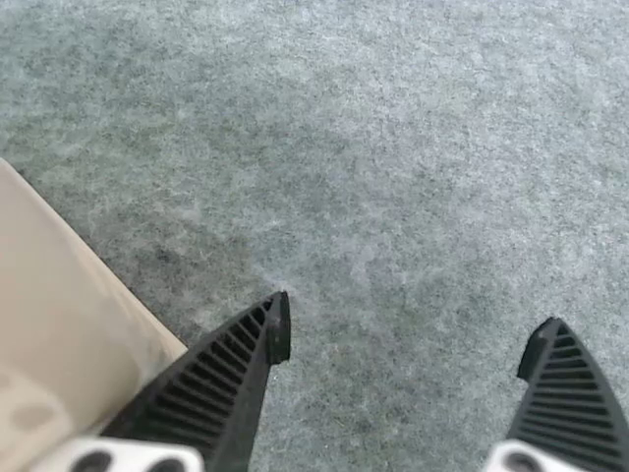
Is point column 185, row 133 farther from the camera than point column 216, row 375? Answer yes or no.
Answer: yes
What's the spatial distance between point column 185, row 133 and point column 246, row 269?
Answer: 2.6 inches
Do you think point column 177, row 109 or point column 612, row 61 is closer to the camera?
Answer: point column 177, row 109
If I drew a straight line from point column 351, row 437 to point column 612, row 61, how long would it be?
Answer: 9.8 inches
Tell me how far it is between point column 216, row 375 and point column 177, row 109.
Answer: 5.4 inches
So how far away from us is point column 246, row 269 in this picture?
Answer: 7.0 inches
